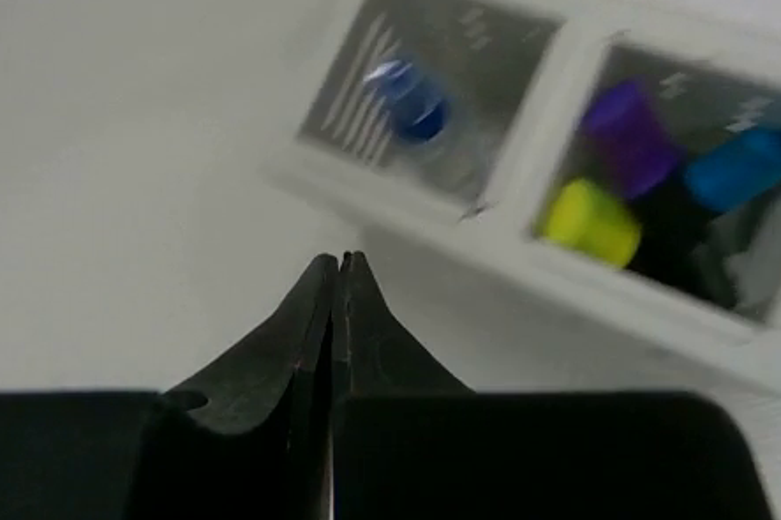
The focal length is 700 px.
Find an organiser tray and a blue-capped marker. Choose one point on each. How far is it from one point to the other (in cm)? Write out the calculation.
Organiser tray: pixel (416, 200), depth ≈ 24.0 cm
Blue-capped marker: pixel (408, 99), depth ≈ 23.6 cm
Offset across the image ≈ 3.4 cm
Depth offset = 24.0 - 23.6 = 0.4 cm
Straight-line distance = √(offset across the image² + depth offset²) = √(3.4² + 0.4²) = 3.4 cm
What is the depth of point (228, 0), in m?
0.446
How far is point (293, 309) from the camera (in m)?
0.108
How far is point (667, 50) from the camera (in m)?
0.229
